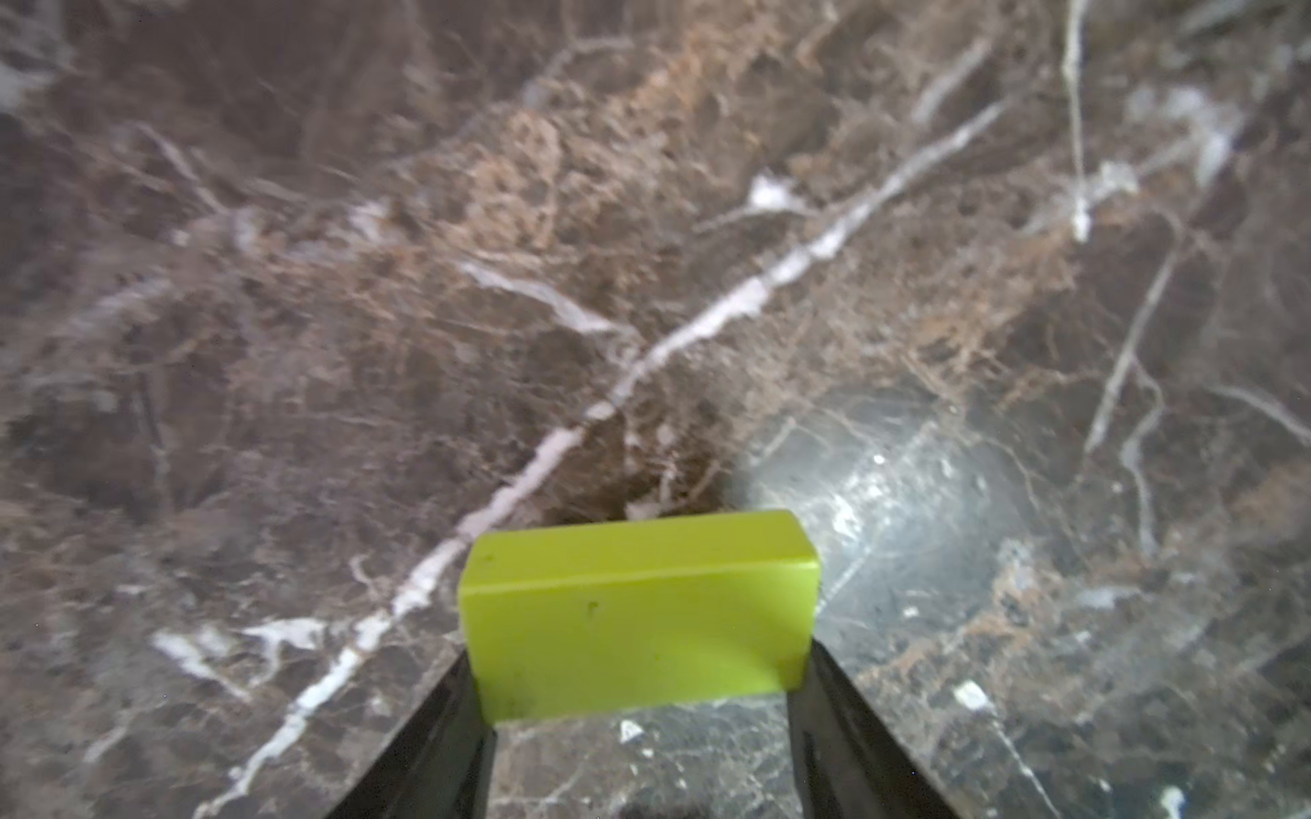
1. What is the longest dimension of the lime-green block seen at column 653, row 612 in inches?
The true length of the lime-green block seen at column 653, row 612, not its pixel size, is 2.4 in.
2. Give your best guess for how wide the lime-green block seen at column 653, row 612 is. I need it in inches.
Measured across, the lime-green block seen at column 653, row 612 comes to 1.3 in.
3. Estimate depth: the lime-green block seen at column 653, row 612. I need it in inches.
Seen from the camera, the lime-green block seen at column 653, row 612 lies at a depth of 3.1 in.
